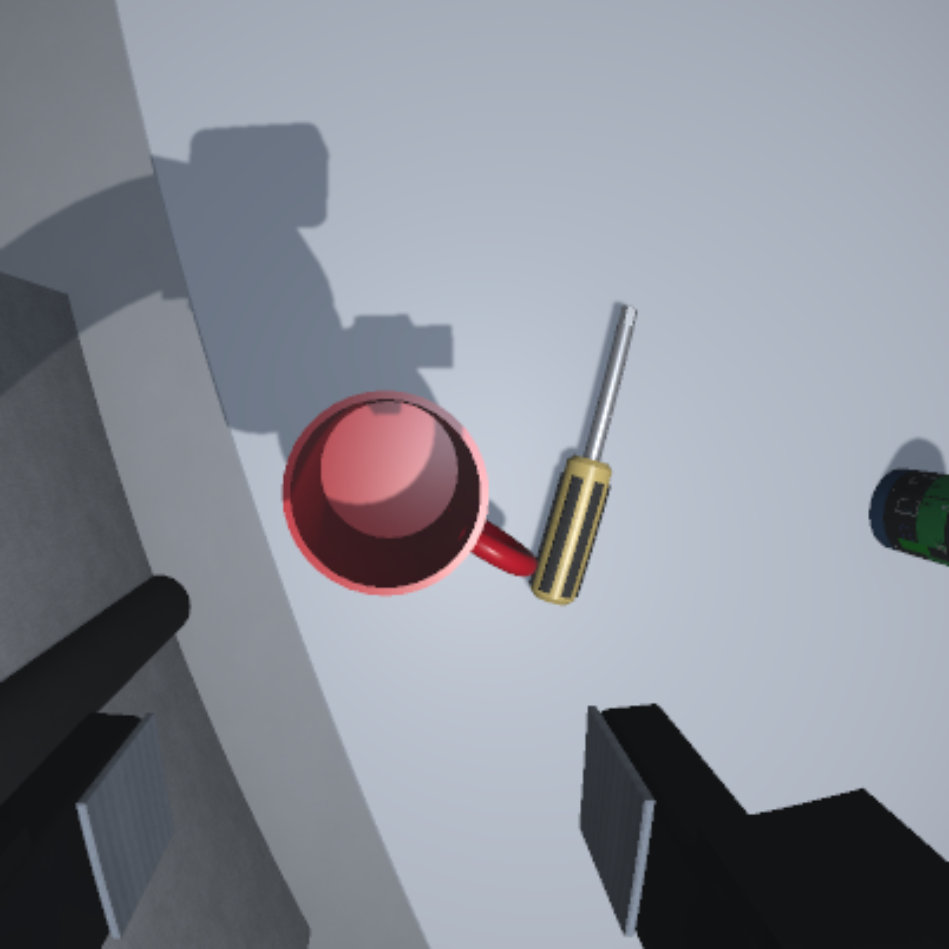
Operator: The screwdriver seen at (581, 489): still ahead of the fingertips after they advance 10 centimeters in the direction they face? Answer yes or no.
Robot: Yes.
Operator: Quick check: fingertips to the mug seen at (393, 496), along the approach axis, how far? [centimetres]
Robot: 27.0
Operator: Please state the horizontal and vertical adjustment that aligns the gripper's axis with the mug seen at (393, 496). [centimetres]
Robot: right by 0.0; up by 0.2
